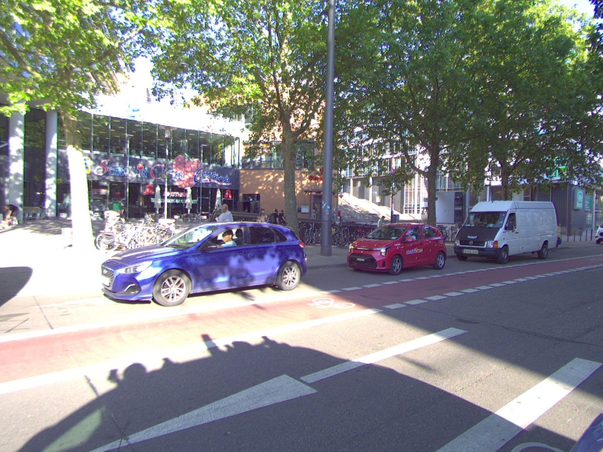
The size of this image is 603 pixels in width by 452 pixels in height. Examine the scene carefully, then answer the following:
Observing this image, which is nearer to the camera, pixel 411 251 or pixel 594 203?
pixel 411 251

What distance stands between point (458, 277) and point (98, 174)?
35821mm

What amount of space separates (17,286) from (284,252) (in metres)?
5.43

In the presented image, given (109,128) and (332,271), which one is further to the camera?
(109,128)

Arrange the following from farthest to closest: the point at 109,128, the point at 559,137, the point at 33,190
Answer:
the point at 109,128 > the point at 33,190 > the point at 559,137

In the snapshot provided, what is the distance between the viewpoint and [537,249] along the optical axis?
17.0m

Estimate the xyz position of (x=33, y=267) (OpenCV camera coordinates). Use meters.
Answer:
(-6.73, 1.01, 9.81)

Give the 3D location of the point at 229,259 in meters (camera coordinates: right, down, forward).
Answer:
(-1.39, 0.62, 7.54)

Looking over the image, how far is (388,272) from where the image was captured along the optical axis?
11170 millimetres

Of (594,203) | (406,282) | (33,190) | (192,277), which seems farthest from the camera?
(594,203)

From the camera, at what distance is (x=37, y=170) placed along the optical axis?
111 ft

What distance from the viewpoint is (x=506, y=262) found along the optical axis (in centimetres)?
1482

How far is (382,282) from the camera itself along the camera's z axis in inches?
379

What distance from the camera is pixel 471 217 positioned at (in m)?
16.7

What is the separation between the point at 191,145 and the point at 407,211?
43.4 meters

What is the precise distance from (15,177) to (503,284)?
98.9 ft

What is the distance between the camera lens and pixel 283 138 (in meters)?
18.3

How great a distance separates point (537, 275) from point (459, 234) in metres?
4.99

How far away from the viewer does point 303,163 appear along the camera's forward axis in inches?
1979

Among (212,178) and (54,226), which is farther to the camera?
(212,178)

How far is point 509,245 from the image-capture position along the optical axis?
15.1 metres

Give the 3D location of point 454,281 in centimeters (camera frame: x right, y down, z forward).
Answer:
(385, 135, 980)

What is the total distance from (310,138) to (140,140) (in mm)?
39290
